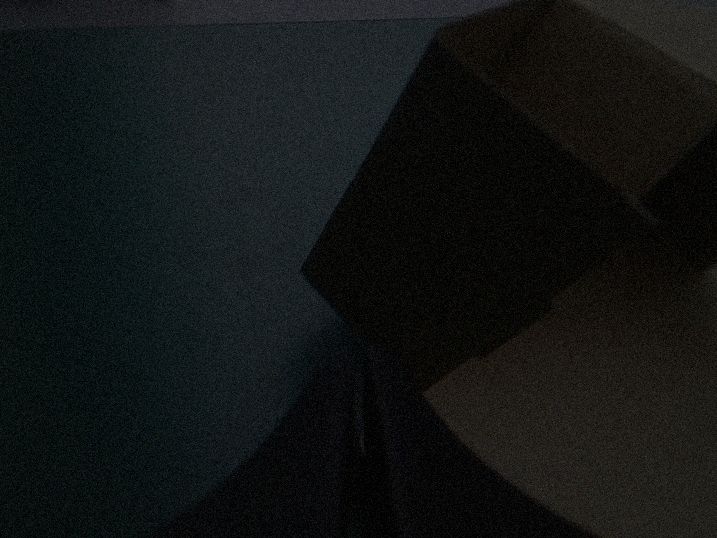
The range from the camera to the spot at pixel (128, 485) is 32 centimetres.
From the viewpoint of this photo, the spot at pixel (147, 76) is 53 centimetres away.
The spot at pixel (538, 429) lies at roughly 38 centimetres from the camera.
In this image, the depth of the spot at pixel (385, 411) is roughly 9 centimetres.
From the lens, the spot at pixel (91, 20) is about 57 centimetres away.
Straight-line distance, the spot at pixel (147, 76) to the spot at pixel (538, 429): 46 centimetres.
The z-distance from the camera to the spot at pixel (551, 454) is 37 centimetres.
